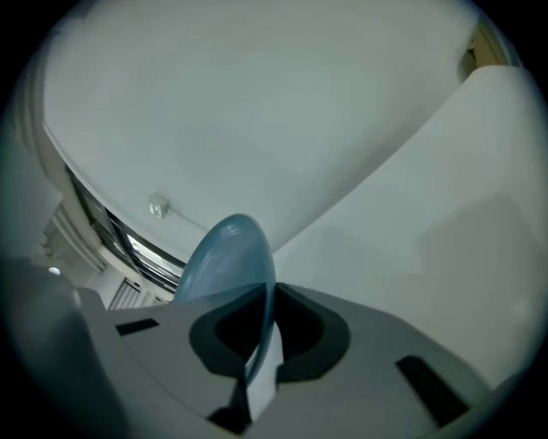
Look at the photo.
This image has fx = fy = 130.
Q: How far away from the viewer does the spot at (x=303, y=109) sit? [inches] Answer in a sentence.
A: The depth of the spot at (x=303, y=109) is 9.1 inches.
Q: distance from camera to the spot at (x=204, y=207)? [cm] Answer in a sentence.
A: The spot at (x=204, y=207) sits 44.0 centimeters from the camera.
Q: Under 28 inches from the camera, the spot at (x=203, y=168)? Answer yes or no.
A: yes
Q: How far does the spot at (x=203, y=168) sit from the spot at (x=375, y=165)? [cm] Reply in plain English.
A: Straight-line distance, the spot at (x=375, y=165) to the spot at (x=203, y=168): 48.2 centimeters.
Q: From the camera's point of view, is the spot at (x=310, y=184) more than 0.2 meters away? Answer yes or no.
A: yes
